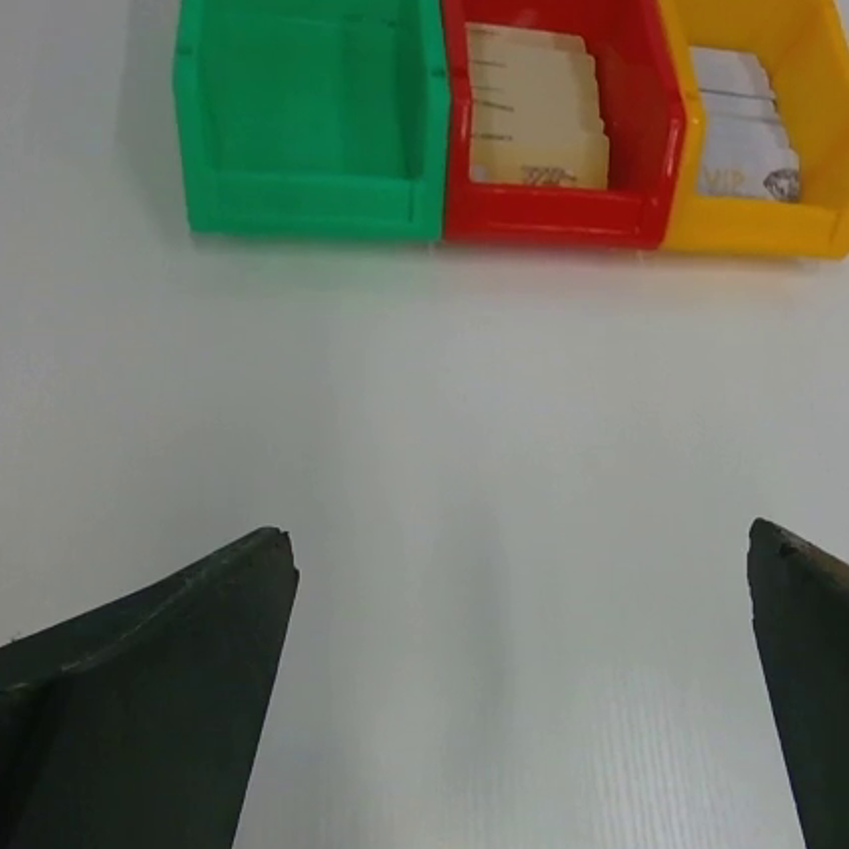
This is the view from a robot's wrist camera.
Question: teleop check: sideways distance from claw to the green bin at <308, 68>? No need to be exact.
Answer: 121 millimeters to the left.

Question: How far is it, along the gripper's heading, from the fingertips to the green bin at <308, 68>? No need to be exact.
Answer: 368 millimeters.

